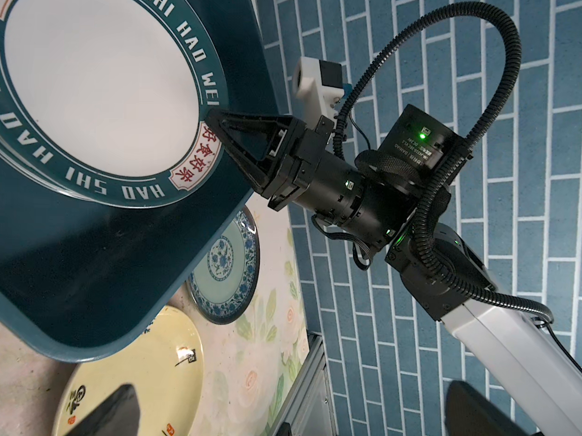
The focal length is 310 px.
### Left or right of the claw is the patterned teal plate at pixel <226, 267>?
left

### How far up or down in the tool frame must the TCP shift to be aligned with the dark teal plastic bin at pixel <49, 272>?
down 4.7 centimeters

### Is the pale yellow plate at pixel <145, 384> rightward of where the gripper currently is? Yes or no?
no

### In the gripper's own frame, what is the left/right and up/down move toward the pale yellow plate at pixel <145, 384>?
left 13.5 centimeters; down 18.0 centimeters

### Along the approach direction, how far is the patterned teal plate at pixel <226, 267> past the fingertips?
28.2 centimeters

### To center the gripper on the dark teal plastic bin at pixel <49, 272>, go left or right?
left

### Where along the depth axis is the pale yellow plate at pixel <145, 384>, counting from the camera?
29.9 centimeters

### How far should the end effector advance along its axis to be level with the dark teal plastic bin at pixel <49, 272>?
12.5 centimeters

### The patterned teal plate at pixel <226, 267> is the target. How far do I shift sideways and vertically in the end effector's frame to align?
left 8.1 centimeters; down 15.7 centimeters

